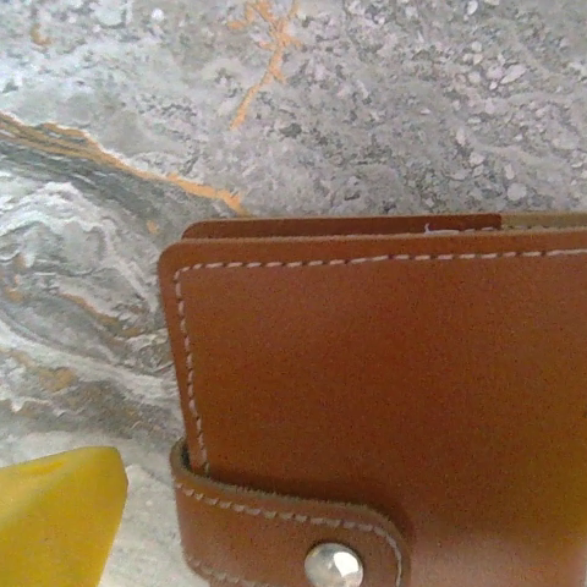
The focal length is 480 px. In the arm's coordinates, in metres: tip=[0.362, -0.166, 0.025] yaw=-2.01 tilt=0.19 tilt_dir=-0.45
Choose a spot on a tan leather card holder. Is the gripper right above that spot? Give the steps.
Tan leather card holder: pixel (394, 378)
Going straight down, the gripper lands at: (360, 474)
Error right in the image ≈ 0.006 m
Error up in the image ≈ 0.027 m
Image right, in the arm's axes = (cos(yaw), sin(yaw)) = (cos(-2.01), sin(-2.01)) = (-0.425, -0.905)
Image up, in the arm's axes = (-sin(yaw), cos(yaw)) = (0.905, -0.425)
Move = error right × image right + error up × image up = 0.006 × (-0.425, -0.905) + 0.027 × (0.905, -0.425) = (0.022, -0.017) m
Goal = tip + move = (0.362, -0.166) + (0.022, -0.017) = (0.384, -0.183) m
Distance to move = √(0.022² + (-0.017)²) = 0.028 m
Lined up (within 0.02 m)? 0.028 ≥ 0.02, so no
